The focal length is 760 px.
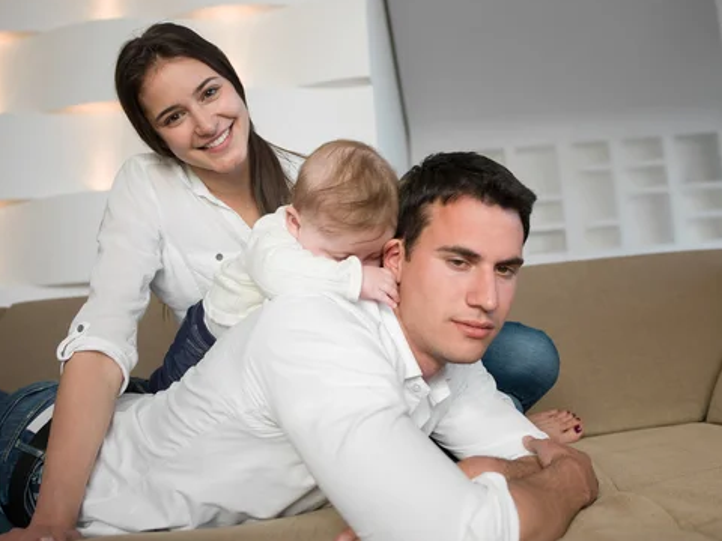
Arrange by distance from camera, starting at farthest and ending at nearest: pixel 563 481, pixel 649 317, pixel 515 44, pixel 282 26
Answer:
pixel 515 44
pixel 282 26
pixel 649 317
pixel 563 481

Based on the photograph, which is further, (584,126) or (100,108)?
(584,126)

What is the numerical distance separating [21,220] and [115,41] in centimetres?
77

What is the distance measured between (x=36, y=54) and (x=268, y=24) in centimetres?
95

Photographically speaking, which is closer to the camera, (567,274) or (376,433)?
(376,433)

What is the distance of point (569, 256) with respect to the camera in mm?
5428

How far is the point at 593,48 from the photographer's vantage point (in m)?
4.75

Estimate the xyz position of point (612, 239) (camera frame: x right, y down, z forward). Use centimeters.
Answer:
(187, -23, 556)

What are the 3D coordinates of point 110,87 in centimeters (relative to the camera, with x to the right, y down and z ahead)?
(-95, -70, 291)

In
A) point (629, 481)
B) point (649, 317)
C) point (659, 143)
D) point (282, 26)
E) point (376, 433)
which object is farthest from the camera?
point (659, 143)

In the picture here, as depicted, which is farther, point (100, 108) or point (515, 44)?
point (515, 44)

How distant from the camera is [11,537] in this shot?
91 cm

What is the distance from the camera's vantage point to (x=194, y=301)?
141 centimetres

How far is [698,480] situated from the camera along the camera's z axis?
102cm

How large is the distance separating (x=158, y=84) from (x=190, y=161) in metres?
0.15

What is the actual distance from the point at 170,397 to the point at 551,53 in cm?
433

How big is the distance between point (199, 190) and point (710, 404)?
117 cm

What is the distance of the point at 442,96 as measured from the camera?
5221 millimetres

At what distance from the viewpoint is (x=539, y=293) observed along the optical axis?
1.85 metres

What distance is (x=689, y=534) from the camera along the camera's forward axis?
0.80 m

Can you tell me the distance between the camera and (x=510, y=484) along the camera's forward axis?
2.70 ft

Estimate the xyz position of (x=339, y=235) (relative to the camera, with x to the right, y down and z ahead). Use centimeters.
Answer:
(-3, -5, 108)

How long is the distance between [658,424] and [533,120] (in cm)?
416
